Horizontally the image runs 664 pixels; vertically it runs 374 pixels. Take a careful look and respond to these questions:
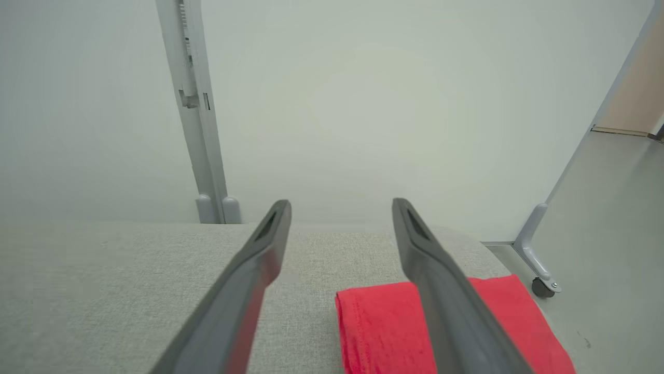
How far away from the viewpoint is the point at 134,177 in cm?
63.1

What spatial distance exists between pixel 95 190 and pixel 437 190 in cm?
90.1

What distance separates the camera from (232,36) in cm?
49.0

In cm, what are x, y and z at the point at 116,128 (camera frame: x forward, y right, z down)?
(56.7, -48.5, -12.8)

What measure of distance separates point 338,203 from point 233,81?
387mm

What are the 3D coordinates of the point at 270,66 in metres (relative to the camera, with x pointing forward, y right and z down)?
(0.521, -0.123, -0.242)

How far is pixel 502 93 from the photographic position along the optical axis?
584mm

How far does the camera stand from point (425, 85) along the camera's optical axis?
56.3 cm

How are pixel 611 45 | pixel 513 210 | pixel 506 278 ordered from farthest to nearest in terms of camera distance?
pixel 513 210 > pixel 611 45 > pixel 506 278

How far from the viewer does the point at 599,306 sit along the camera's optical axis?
0.848m

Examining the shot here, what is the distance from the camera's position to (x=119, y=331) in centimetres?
23.5

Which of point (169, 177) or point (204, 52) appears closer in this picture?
point (204, 52)

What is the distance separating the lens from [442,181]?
693 millimetres

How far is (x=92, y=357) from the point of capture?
0.697 feet

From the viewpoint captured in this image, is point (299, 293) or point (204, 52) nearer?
point (299, 293)

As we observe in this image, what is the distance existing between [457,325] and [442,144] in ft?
2.109

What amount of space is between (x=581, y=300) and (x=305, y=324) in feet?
3.742
